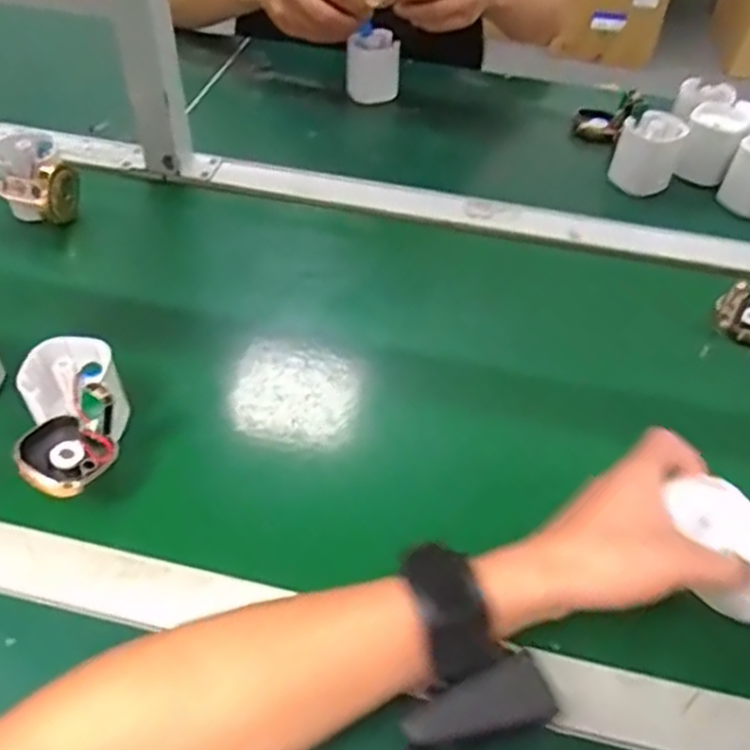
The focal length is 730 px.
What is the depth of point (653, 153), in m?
0.722
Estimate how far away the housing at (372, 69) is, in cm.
85.1
